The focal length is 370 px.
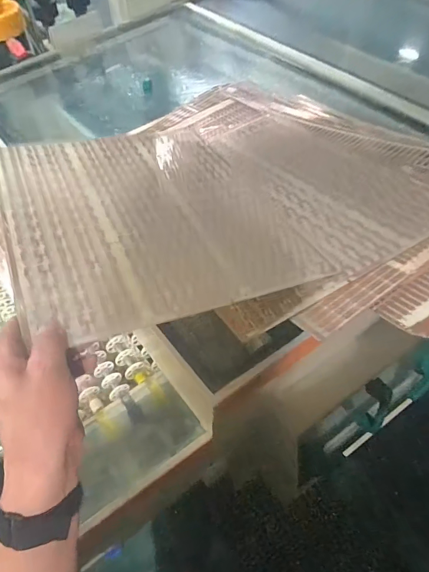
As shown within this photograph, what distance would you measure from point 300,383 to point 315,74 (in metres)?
0.63

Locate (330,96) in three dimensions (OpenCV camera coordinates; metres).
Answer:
(0.218, -0.356, 0.806)

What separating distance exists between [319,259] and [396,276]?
0.08 meters

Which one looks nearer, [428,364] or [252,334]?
[252,334]

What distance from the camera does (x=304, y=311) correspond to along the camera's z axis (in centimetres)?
40.0

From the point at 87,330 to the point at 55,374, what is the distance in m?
0.07

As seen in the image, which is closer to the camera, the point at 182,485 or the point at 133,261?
the point at 133,261

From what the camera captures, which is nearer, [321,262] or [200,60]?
[321,262]

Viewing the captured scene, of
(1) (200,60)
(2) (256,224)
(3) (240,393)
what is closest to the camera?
(3) (240,393)

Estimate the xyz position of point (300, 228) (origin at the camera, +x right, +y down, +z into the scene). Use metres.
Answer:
(0.103, -0.067, 0.488)

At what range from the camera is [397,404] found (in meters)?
0.77

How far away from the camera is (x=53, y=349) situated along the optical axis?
0.933 ft

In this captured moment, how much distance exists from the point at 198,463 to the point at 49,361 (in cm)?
48.4

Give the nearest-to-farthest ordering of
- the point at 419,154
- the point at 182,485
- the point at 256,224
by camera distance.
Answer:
the point at 256,224 < the point at 419,154 < the point at 182,485

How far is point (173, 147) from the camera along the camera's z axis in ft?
1.99

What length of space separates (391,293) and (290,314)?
10.7 centimetres

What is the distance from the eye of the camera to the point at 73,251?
1.294 ft

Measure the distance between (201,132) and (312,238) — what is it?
0.35m

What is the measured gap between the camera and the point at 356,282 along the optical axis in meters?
0.42

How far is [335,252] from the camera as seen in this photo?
0.45m

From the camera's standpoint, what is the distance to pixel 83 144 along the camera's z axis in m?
0.58

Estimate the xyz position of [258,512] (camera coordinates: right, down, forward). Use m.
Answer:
(0.080, 0.411, 0.635)

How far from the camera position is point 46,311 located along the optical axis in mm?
332
